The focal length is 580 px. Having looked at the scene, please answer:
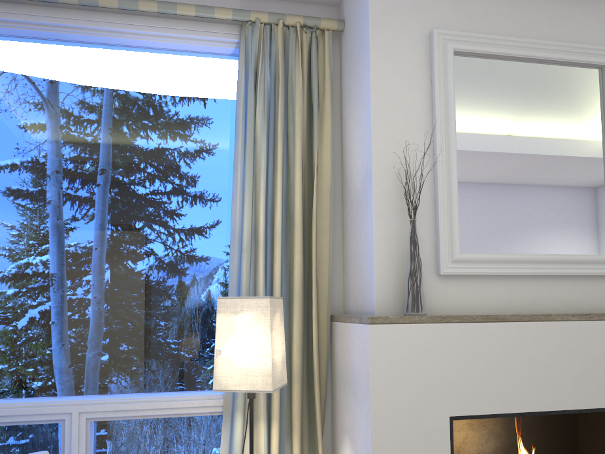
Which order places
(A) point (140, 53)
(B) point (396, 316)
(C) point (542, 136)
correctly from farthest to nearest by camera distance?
(A) point (140, 53)
(C) point (542, 136)
(B) point (396, 316)

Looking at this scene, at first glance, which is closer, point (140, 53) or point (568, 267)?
point (568, 267)

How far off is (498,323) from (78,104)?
6.12ft

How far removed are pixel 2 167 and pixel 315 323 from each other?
139cm

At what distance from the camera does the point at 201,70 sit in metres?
2.54

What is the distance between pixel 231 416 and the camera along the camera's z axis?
2.25 metres

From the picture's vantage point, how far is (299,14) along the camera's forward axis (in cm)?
259

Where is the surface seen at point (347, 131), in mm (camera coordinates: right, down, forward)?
(191, -400, 2463)

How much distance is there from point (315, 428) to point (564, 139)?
1.54 metres

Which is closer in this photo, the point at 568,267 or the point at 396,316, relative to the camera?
the point at 396,316

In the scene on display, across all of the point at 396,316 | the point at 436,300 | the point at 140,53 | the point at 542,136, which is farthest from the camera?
the point at 140,53

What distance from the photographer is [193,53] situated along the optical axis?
254 cm

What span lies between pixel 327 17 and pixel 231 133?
672 millimetres

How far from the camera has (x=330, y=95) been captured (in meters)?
2.50

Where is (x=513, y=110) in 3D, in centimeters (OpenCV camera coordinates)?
(83, -46, 232)

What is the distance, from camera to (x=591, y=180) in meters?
2.36

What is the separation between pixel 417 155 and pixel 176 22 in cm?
114

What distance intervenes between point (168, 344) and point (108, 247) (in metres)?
0.47

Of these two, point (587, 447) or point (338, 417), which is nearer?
point (338, 417)

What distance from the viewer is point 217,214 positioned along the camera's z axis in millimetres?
2471

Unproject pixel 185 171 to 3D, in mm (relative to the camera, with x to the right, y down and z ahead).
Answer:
(-497, -234, 2465)

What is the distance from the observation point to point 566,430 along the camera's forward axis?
8.49 feet

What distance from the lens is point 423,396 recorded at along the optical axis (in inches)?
77.8
